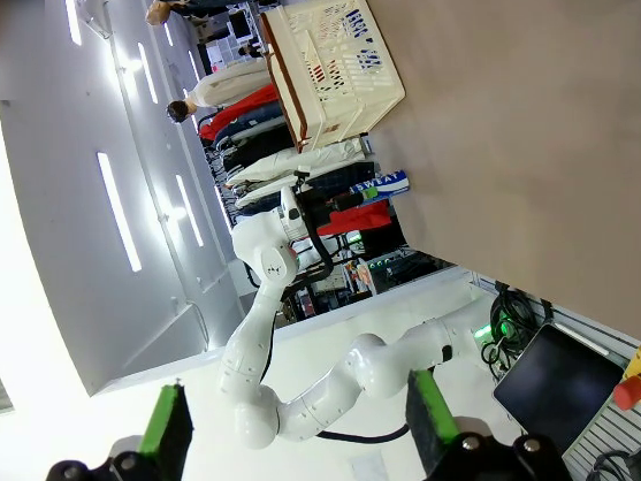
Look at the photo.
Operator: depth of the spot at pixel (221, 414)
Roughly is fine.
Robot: 186 centimeters
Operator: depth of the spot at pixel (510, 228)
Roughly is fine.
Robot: 53 centimeters
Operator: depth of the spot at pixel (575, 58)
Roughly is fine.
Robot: 29 centimeters
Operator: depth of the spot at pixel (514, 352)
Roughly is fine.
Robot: 85 centimeters
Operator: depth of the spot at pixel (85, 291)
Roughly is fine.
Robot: 241 centimeters
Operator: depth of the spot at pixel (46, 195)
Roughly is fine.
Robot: 225 centimeters
